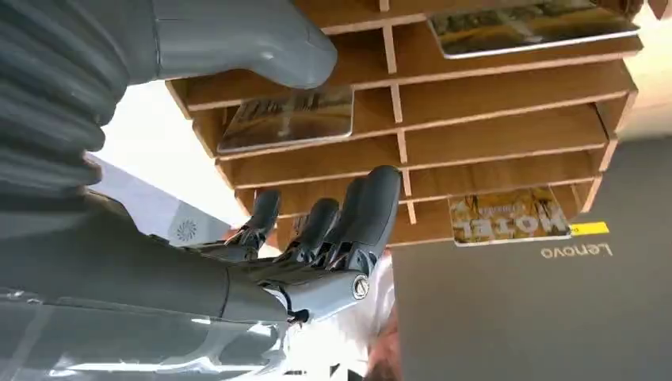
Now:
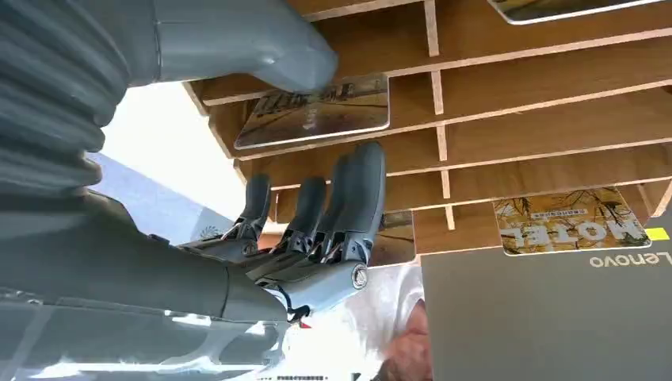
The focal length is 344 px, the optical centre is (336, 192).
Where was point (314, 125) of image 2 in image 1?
[288, 132]
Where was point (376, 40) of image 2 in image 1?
[343, 57]
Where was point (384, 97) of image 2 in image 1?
[349, 108]
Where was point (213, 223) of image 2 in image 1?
[191, 216]
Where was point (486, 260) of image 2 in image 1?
[450, 253]
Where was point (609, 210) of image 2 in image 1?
[542, 206]
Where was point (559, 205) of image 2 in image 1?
[503, 201]
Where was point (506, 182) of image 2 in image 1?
[460, 181]
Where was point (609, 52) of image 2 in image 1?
[539, 73]
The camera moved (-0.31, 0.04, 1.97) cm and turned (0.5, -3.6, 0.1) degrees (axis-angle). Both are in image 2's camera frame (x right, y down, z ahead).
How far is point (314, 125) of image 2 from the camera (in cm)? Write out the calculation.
In image 1: (288, 132)
Lens distortion: small
With the camera's turn undone = (288, 132) rotated by (-0.5, 3.6, -0.1) degrees = (310, 136)
Shift in y = 136 - 125 = 11 px
Pixels from centre = 136 - 192 = -56 px
Depth = (focal length * move down - pixels from centre * move ahead) / shift = (344 * 0.04 - (-56) * 1.97) / 11 = (13.76 - (-110.32)) / 11 = 124.08 / 11 = 11.3 cm
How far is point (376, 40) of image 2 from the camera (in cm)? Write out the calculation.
In image 1: (343, 57)
Lens distortion: small
With the camera's turn undone = (343, 57) rotated by (-0.5, 3.6, -0.1) degrees = (364, 60)
Shift in y = 60 - 40 = 20 px
Pixels from centre = 60 - 192 = -132 px
Depth = (focal length * move down - pixels from centre * move ahead) / shift = (344 * 0.04 - (-132) * 1.97) / 20 = (13.76 - (-260.04)) / 20 = 273.8 / 20 = 13.7 cm
